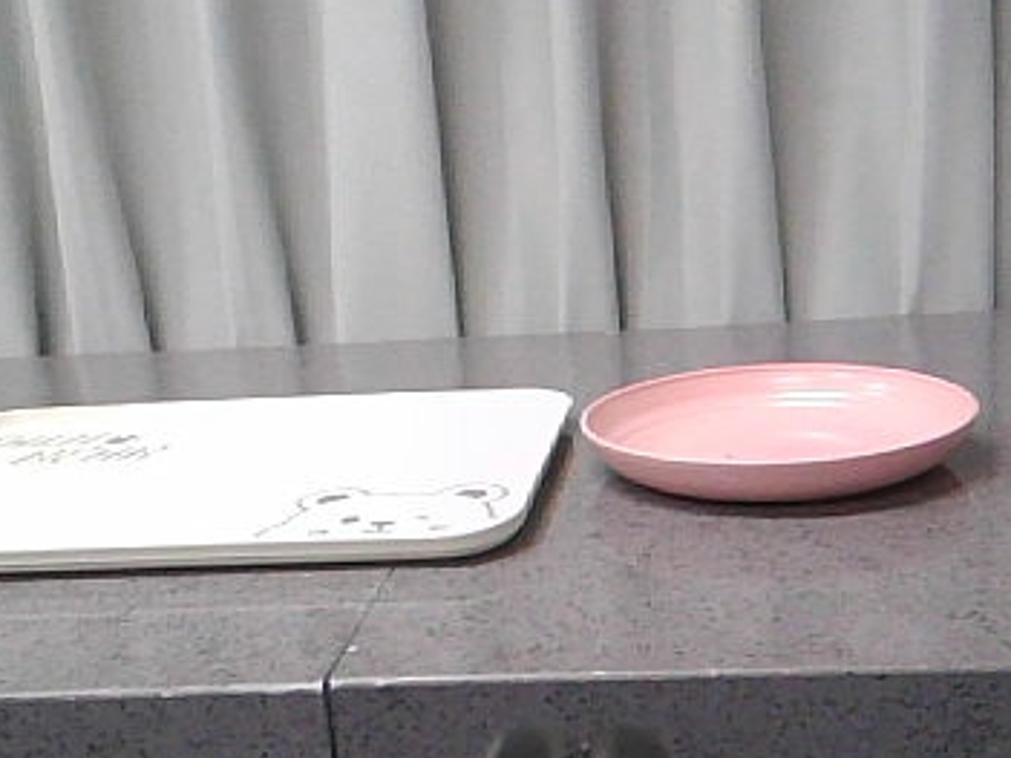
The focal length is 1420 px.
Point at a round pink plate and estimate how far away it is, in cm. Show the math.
Location: (758, 433)
Opposite edges: (583, 432), (966, 432)
Apparent size = 966 - 583 = 383 px
True size ≈ 19.3 cm
Distance from the camera = focal length * true size / apparent size = 1420 * 19.3 / 383 = 71.6 cm
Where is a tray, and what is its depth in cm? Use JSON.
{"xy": [367, 476], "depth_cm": 74.2}
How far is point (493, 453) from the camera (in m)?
0.765
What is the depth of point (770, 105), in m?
1.068
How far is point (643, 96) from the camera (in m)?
1.083
